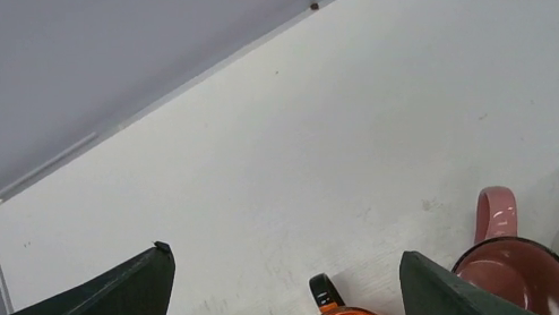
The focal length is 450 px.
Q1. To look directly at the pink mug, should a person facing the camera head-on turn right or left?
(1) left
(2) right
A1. 1

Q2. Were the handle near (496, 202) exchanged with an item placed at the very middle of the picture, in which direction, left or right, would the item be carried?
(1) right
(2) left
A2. 1

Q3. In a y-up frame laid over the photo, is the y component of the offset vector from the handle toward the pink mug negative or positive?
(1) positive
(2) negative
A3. 2

